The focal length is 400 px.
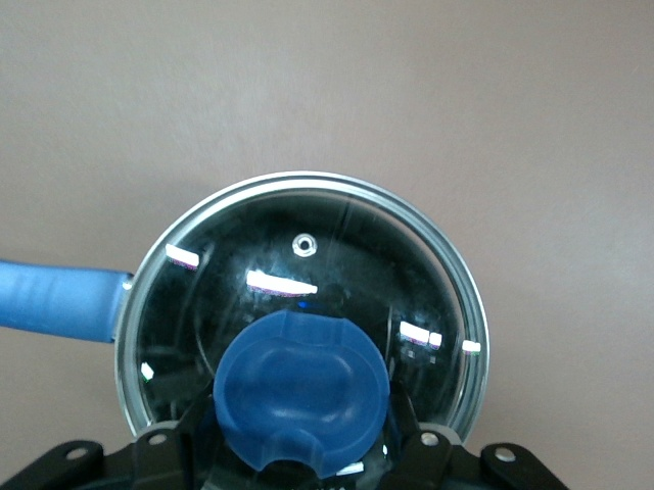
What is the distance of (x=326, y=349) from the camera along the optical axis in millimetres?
132

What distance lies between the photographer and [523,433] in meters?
0.311

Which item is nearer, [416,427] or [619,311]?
[416,427]

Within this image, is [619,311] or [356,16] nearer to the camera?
[356,16]

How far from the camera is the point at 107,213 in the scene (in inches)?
10.95

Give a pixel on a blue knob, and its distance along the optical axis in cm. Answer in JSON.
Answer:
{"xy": [302, 372], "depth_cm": 13.3}

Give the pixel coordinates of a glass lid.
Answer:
(307, 245)

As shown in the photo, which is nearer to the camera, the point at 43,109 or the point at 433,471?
the point at 433,471

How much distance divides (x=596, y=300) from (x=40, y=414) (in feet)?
1.400

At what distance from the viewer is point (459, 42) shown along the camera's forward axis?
0.940 ft

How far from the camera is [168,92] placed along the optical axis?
27.5cm

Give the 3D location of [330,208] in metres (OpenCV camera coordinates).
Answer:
(0.000, -0.018, 0.176)

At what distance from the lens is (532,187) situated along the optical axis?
298 mm

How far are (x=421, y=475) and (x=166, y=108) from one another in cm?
27.4

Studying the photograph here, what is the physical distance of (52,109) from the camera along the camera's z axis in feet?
0.889

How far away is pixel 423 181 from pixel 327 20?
0.133 metres

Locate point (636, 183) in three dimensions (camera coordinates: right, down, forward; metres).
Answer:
(0.236, -0.051, 0.303)

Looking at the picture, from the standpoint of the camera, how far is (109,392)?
0.287m

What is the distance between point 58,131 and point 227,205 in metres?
0.185
